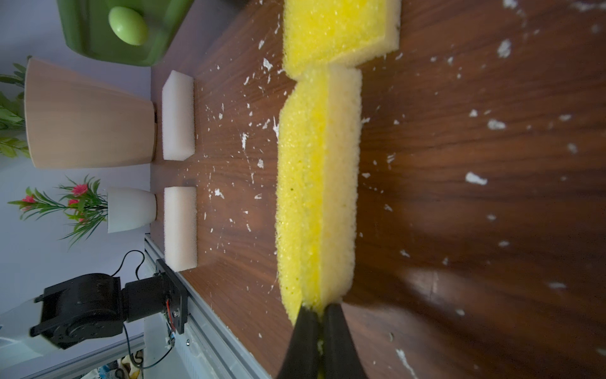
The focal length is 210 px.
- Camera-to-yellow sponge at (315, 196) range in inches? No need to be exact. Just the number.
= 3
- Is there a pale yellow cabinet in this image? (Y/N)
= N
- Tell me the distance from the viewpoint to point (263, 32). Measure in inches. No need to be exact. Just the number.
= 8
